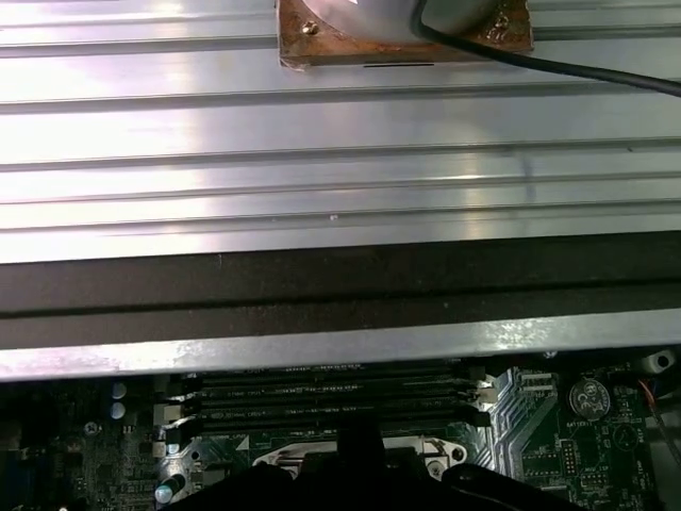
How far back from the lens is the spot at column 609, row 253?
68 mm
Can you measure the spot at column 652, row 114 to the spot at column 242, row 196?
265 mm
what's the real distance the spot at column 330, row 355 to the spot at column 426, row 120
227 mm
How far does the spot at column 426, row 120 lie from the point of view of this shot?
262 mm
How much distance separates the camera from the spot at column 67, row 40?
263 mm
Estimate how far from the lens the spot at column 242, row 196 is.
255 mm
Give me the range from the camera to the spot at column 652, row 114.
265 mm
